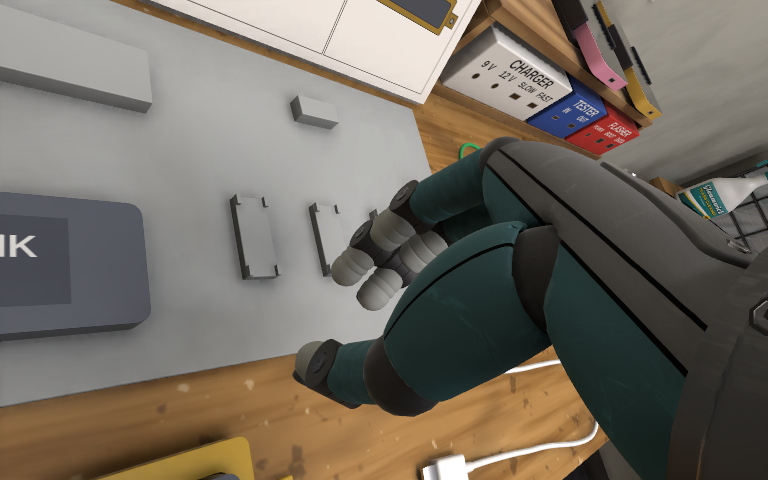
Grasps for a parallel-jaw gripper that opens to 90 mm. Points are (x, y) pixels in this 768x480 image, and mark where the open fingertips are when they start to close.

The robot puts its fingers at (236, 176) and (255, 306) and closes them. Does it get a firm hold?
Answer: Yes

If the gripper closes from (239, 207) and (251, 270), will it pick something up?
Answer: No

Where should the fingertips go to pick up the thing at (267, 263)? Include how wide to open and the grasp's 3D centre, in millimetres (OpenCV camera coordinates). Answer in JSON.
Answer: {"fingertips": [[211, 238], [287, 239]], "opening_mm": 40, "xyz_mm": [-62, 0, 216]}

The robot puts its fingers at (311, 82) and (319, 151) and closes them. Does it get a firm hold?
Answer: Yes

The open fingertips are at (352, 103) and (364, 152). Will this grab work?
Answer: No

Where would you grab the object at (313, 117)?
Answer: [[306, 89], [318, 141]]

